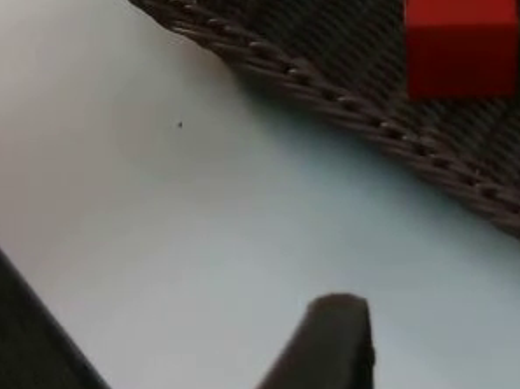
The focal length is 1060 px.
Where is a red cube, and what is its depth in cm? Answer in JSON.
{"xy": [459, 21], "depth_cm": 46.1}
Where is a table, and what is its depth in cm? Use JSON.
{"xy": [123, 221], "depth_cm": 47.2}
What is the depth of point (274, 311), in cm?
44.0
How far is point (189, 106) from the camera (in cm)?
51.6
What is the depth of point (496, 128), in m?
0.49
